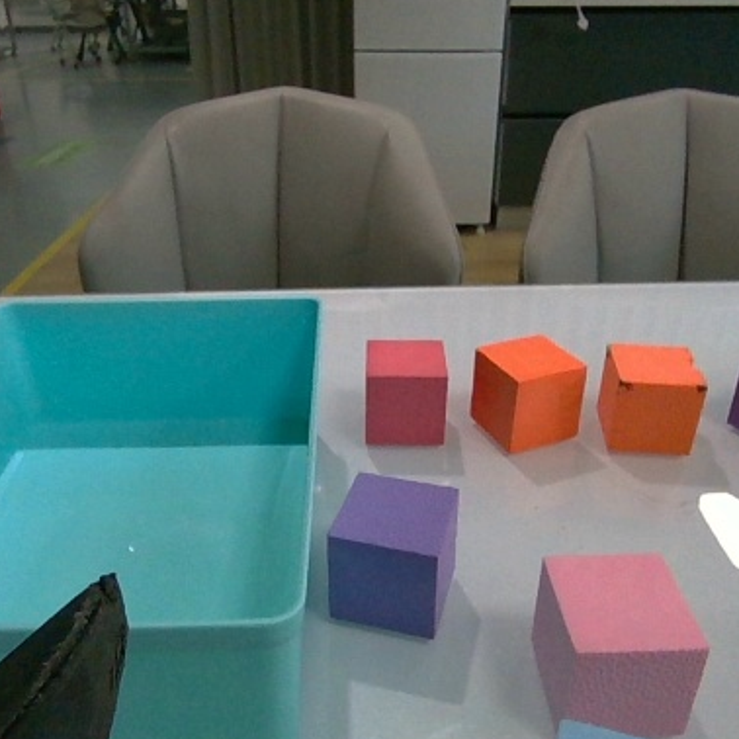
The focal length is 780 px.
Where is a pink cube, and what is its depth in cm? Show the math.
Pixel: (405, 372)
Endpoints: (406, 341), (406, 444)
Apparent size = 444 − 341 = 103 px
Actual size ≈ 7.7 cm
Depth = focal length × actual size / apparent size = 780 × 7.7 / 103 = 58.3 cm
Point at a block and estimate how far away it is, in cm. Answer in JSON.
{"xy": [618, 638], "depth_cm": 33.7}
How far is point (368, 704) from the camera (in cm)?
38.5
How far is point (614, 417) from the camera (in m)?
0.554
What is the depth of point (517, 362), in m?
0.561
